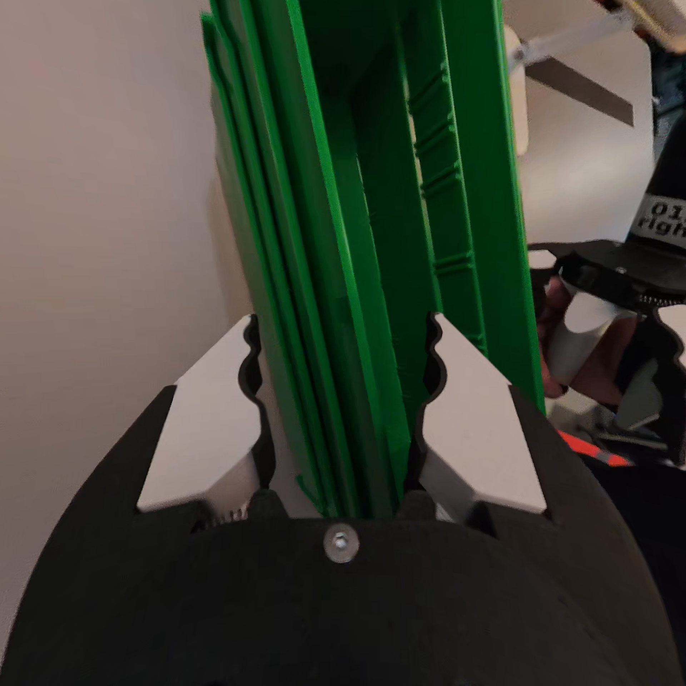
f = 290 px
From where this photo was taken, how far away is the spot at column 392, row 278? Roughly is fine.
Roughly 21 centimetres from the viewpoint.
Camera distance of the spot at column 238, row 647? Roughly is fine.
The camera is 4 centimetres from the spot at column 238, row 647.
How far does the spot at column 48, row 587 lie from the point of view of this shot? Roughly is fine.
About 5 centimetres.
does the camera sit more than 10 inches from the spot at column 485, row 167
no
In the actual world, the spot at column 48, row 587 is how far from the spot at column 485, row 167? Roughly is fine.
Just about 20 centimetres.
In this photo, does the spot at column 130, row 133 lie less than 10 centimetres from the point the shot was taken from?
no
